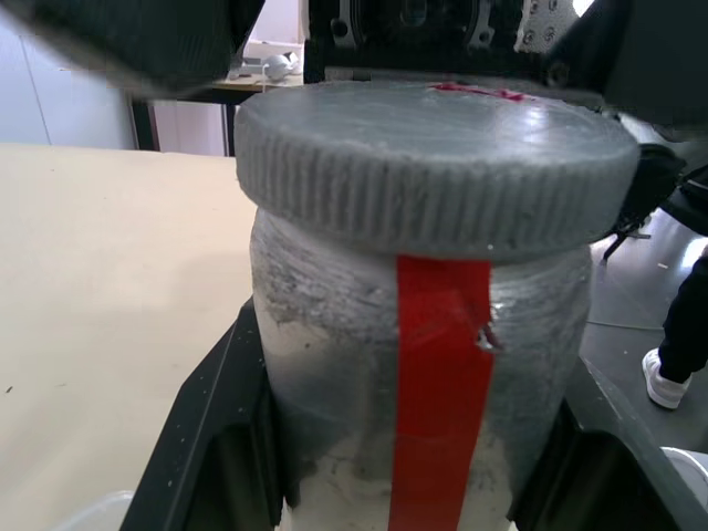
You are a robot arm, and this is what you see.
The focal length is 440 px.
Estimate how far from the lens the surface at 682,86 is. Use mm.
72

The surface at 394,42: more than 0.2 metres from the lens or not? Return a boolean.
false

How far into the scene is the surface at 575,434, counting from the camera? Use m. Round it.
0.06

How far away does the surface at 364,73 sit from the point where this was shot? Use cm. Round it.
10

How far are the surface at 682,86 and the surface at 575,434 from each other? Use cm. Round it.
6

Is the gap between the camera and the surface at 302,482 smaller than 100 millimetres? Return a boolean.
true

